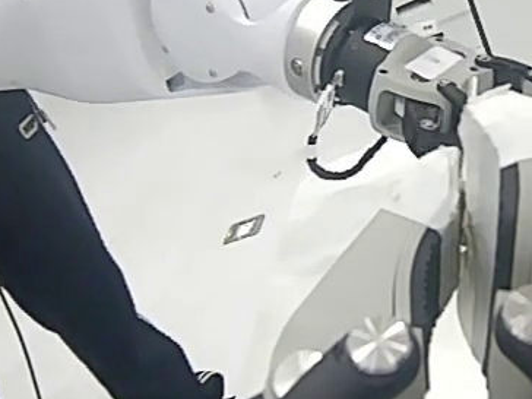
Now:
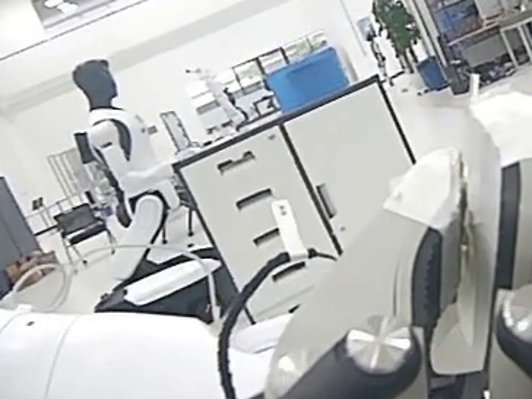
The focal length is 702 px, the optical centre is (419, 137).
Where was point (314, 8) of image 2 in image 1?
out of view
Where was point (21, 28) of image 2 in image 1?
out of view
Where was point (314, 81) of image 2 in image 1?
out of view
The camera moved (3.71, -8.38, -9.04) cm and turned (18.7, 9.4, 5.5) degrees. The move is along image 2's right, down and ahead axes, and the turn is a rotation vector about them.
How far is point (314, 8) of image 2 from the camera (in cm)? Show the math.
In image 1: out of view, so can't triangulate
Estimated depth ≈ 659.8 cm
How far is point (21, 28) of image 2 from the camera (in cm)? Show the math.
In image 1: out of view, so can't triangulate
Estimated depth ≈ 618.4 cm
